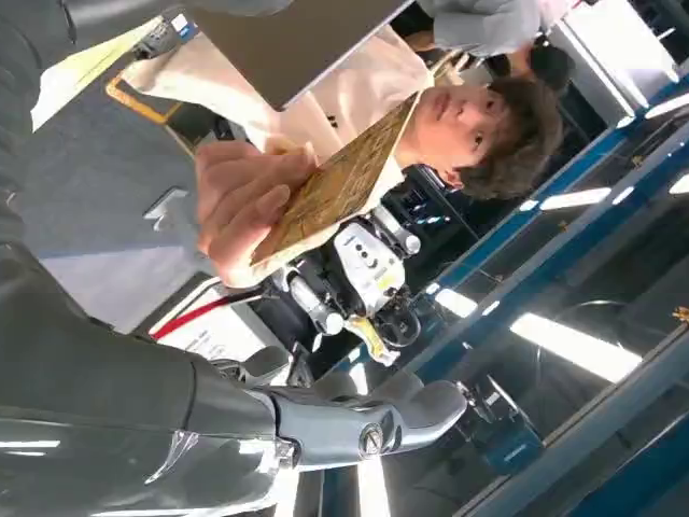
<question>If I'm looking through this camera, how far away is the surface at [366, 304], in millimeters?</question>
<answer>2080 mm</answer>
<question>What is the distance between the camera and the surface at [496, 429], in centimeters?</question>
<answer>212.7 cm</answer>
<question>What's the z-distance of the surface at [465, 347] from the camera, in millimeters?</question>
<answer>4391 mm</answer>
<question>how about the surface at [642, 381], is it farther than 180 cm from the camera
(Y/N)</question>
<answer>Y</answer>
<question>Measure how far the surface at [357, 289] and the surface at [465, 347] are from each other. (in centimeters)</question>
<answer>265.7 cm</answer>
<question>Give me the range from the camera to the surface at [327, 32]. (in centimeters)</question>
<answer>30.1 cm</answer>
